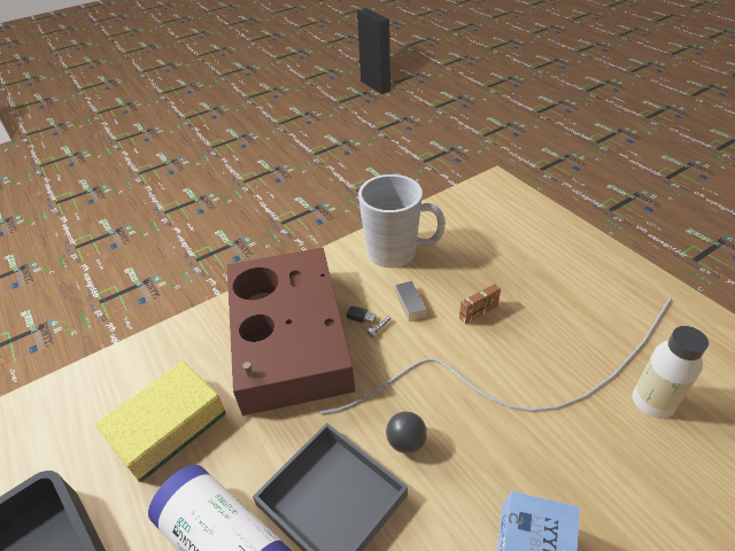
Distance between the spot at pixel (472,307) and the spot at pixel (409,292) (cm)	8.2
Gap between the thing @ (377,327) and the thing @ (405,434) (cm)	11.6
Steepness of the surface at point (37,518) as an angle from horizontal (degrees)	0
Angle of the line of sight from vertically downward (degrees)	45
